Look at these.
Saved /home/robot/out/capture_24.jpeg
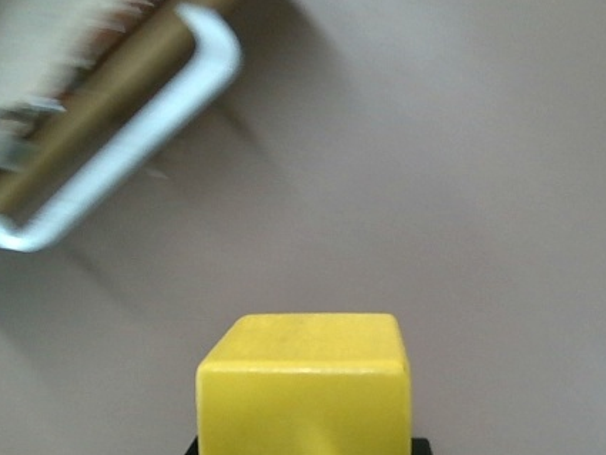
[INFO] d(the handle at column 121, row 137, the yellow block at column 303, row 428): 22.3 centimeters.
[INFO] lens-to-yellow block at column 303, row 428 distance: 12.9 centimeters.
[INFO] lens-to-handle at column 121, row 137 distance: 30.7 centimeters.
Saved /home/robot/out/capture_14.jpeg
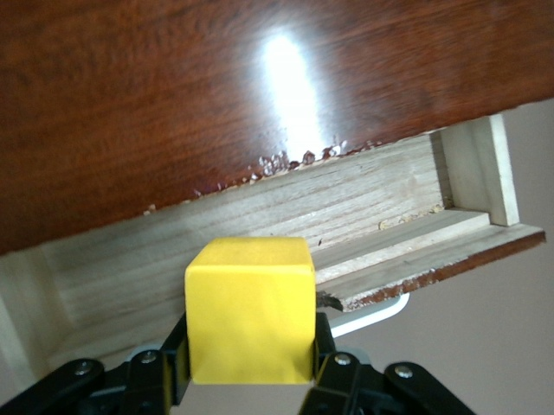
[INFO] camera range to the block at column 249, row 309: 13.3 centimeters.
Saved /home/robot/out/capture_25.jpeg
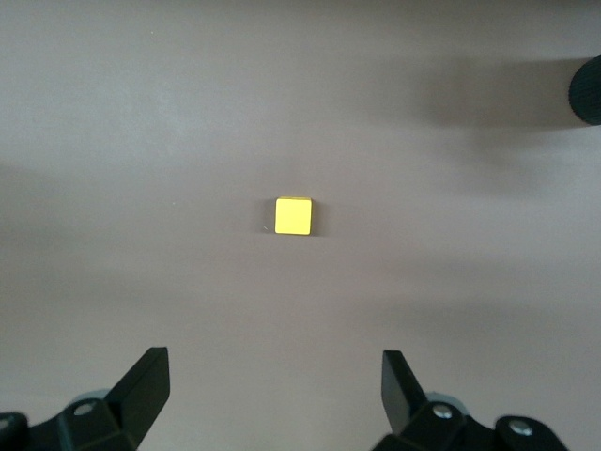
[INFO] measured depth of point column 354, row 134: 54.3 centimeters.
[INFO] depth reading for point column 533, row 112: 52.5 centimeters.
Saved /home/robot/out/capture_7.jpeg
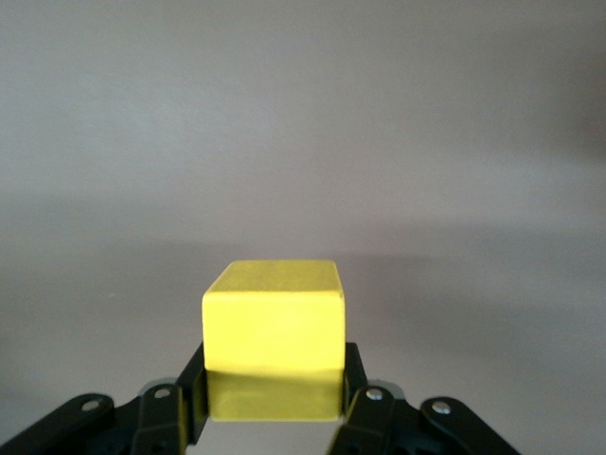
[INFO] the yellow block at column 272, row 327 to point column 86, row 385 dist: 31.3 centimeters.
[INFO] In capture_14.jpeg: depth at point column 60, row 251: 22.3 centimeters.
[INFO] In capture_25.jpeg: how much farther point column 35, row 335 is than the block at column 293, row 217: 10.3 centimeters.
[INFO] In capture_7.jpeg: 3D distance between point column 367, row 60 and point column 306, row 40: 4.9 centimeters.
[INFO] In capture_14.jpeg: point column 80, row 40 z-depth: 13.9 centimeters.
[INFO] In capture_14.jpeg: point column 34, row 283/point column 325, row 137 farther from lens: Point column 34, row 283.
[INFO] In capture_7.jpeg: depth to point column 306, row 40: 27.9 centimeters.
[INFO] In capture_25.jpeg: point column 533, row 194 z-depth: 54.3 centimeters.
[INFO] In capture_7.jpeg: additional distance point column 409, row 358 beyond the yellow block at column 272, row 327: 18.4 centimeters.
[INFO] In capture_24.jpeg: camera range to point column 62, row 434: 47.8 centimeters.
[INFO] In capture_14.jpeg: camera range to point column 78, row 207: 14.5 centimeters.
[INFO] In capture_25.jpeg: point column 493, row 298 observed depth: 56.9 centimeters.
